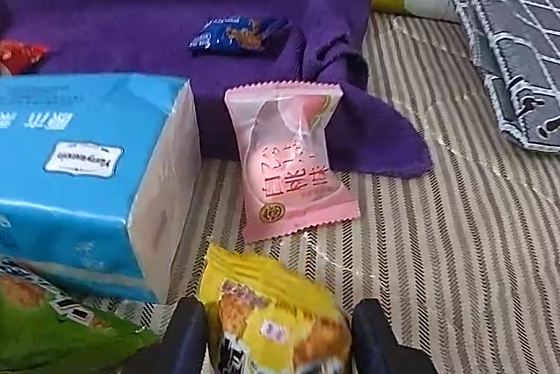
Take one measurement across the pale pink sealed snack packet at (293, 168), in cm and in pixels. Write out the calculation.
True size ≈ 6.9 cm
Endpoints: (281, 81), (303, 229)
Size in the image = √((303 - 281)² + (229 - 81)²) = 150 px
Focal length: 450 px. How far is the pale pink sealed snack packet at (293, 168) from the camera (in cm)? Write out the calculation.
Depth = focal length × true size / size in the image = 450 × 6.9 / 150 = 20.7 cm
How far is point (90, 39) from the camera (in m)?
0.32
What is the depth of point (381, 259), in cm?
19.3
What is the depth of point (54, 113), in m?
0.16
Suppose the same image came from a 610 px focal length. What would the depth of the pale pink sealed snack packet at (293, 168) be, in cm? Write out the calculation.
Depth = focal length × true size / size in the image = 610 × 6.9 / 150 = 28.1 cm
